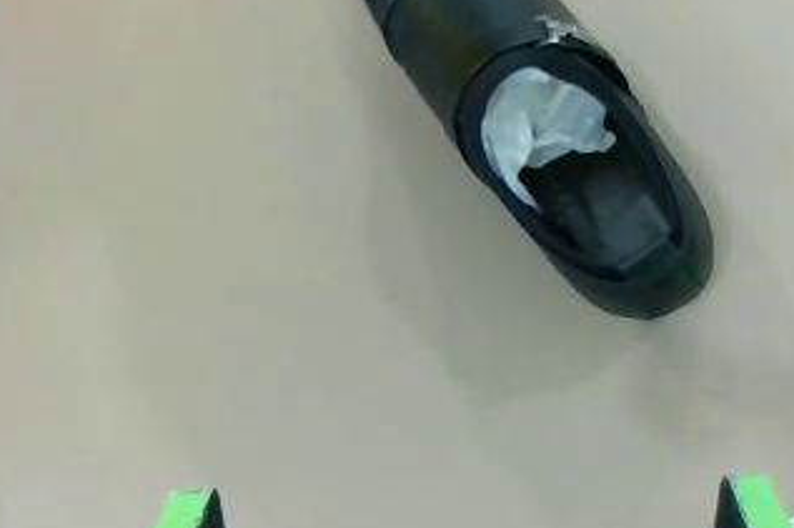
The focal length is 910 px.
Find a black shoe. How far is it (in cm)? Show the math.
Pixel: (617, 218)
Edge pixels: (462, 152), (607, 53)
Size in the image = sqrt((607 - 462)^2 + (152 - 53)^2) = 176 px
Physical size ≈ 7.9 cm
Distance from the camera = focal length * physical size / size in the image = 910 * 7.9 / 176 = 40.8 cm
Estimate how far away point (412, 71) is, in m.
0.455
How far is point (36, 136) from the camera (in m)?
0.575
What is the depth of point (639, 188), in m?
0.412
